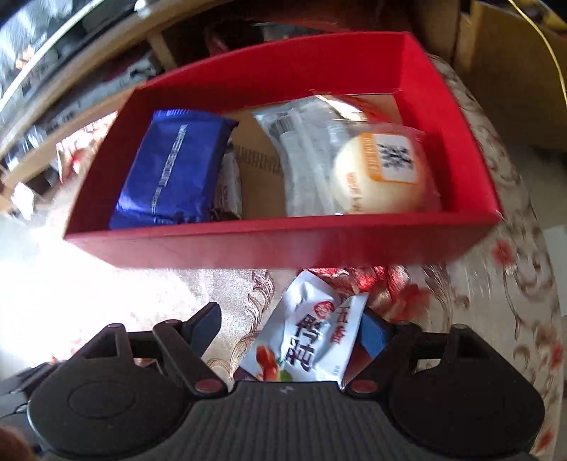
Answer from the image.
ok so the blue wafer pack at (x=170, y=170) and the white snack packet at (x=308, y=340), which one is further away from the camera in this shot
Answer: the blue wafer pack
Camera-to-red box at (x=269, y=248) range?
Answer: 0.138 metres
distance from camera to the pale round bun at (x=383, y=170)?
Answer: 0.131 metres
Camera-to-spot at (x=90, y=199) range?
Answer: 0.177 metres
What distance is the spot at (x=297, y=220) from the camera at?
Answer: 0.113 metres
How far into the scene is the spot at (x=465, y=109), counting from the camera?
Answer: 0.188 metres
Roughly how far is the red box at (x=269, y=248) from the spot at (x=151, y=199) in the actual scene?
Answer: 0.090 metres
